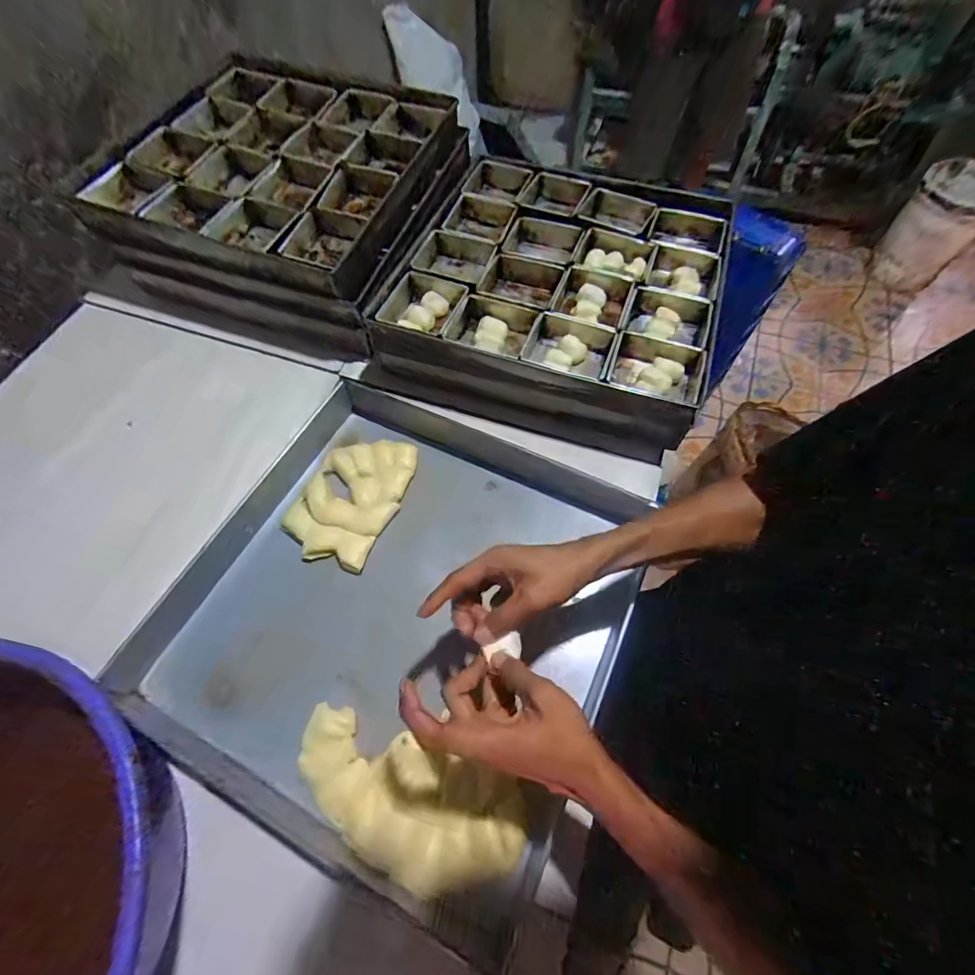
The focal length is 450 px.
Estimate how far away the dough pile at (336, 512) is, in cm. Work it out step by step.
Edge pixels: (384, 439), (309, 561)
Real size ≈ 18.6 cm
Size in pixels = √((384 - 309)² + (561 - 439)²) = 143 px
Distance = focal length × real size / size in pixels = 450 × 18.6 / 143 = 58.5 cm
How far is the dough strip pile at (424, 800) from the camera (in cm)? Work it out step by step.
Edge pixels: (297, 762), (518, 863)
Real size ≈ 23.4 cm
Size in pixels = √((518 - 297)² + (863 - 762)²) = 243 px
Distance = focal length × real size / size in pixels = 450 × 23.4 / 243 = 43.3 cm
